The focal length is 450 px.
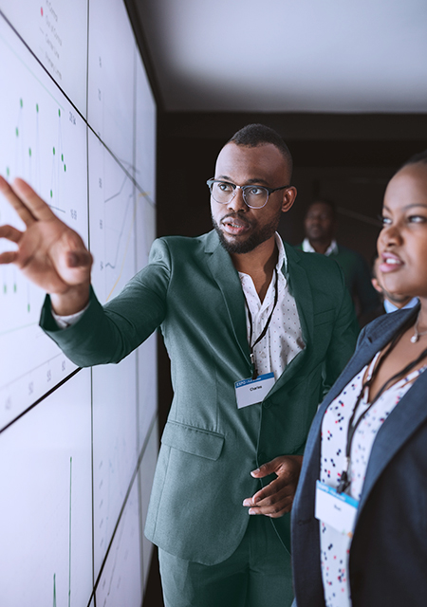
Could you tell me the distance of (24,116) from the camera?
0.91 metres

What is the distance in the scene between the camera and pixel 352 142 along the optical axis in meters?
4.51

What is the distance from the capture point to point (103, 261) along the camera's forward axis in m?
1.66

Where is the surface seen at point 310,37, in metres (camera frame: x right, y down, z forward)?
(0.62, -1.71, 2.87)

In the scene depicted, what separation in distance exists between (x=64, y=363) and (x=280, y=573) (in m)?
0.87

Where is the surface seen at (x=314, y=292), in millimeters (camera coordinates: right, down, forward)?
(324, -35, 1433)

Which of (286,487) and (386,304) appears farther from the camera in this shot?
(386,304)

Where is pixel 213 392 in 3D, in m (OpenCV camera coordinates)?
(0.00, 0.25, 1.28)

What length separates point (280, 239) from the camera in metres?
1.49

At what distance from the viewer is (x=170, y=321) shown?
129 centimetres

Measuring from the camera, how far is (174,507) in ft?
4.17

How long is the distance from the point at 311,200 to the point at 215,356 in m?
5.18

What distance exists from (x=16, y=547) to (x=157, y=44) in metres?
3.06

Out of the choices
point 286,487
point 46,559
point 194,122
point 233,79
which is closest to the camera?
point 46,559

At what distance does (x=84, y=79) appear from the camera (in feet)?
4.56

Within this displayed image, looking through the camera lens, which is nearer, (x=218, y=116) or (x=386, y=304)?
(x=386, y=304)

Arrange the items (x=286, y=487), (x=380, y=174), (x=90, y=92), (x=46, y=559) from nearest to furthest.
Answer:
1. (x=46, y=559)
2. (x=286, y=487)
3. (x=90, y=92)
4. (x=380, y=174)

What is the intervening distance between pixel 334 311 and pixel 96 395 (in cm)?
86

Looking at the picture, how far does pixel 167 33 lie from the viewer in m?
2.84

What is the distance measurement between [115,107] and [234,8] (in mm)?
1194

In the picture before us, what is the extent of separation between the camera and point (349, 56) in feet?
10.3

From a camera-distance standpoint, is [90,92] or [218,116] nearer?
[90,92]

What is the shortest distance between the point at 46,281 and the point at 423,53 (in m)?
3.40
